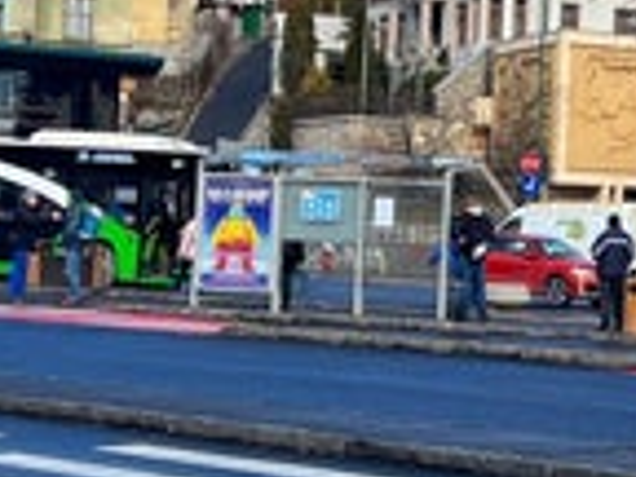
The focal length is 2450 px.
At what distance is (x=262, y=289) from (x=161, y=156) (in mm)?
10973

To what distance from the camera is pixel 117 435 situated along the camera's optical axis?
1709cm

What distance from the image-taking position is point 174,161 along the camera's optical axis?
47275 millimetres

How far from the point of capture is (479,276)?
35174 mm

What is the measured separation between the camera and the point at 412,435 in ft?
53.4

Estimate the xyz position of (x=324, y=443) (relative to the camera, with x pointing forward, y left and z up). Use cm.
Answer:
(1594, -5, -132)

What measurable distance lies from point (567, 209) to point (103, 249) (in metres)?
26.9

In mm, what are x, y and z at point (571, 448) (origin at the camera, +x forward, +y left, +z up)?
(15833, -1640, -1358)

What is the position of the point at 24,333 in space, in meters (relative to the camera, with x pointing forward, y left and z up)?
(29.48, 3.41, -1.10)

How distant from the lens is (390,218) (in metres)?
36.6

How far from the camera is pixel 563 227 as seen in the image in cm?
6920

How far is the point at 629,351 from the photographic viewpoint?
30.3 meters

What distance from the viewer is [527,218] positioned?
66446mm

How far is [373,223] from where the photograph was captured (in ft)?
118

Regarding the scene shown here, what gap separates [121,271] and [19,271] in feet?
18.4
